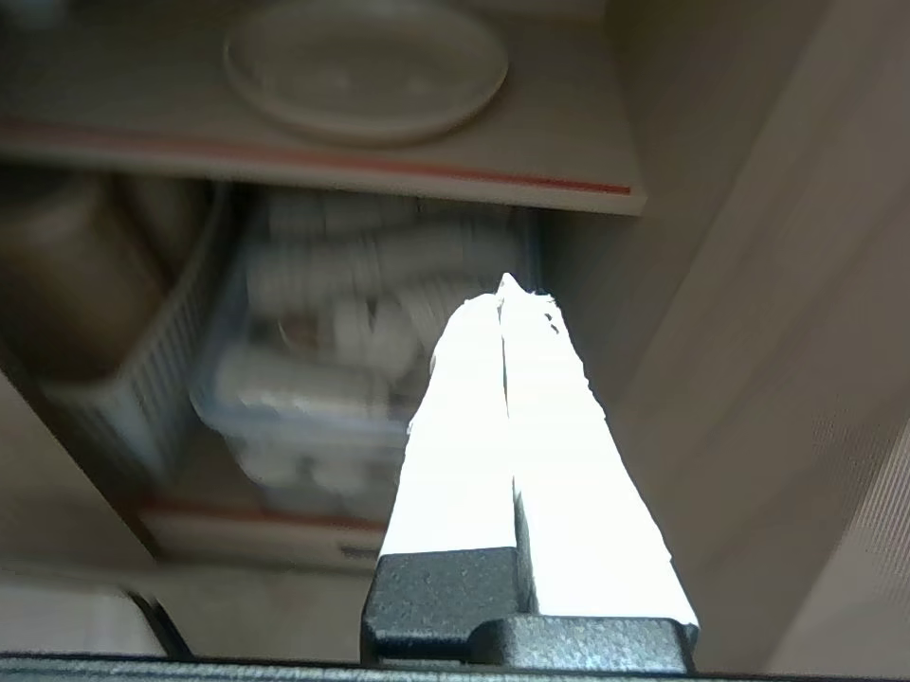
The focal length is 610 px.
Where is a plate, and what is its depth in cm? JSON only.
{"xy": [366, 65], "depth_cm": 47.4}
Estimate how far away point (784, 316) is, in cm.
23.6
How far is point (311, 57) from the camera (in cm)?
47.5
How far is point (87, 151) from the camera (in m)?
0.391
